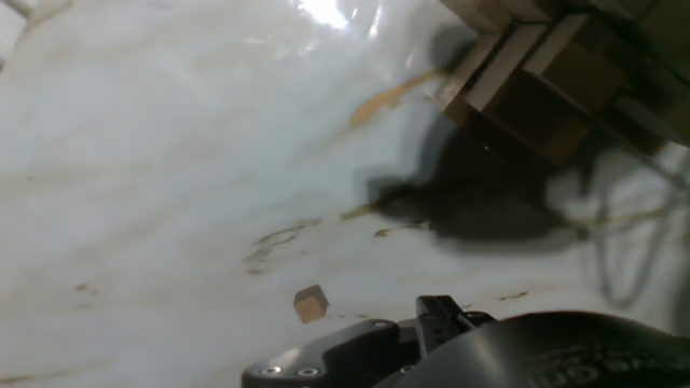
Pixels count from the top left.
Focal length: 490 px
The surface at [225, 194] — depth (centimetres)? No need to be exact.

37 cm.

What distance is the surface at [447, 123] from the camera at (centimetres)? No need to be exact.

35 cm.

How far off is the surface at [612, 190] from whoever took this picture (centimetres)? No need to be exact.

36 cm.

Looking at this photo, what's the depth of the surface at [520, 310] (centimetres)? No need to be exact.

40 cm.

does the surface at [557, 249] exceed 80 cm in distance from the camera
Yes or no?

No.

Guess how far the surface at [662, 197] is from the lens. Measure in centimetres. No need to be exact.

36 cm.

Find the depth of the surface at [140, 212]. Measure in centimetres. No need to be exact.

38 cm.

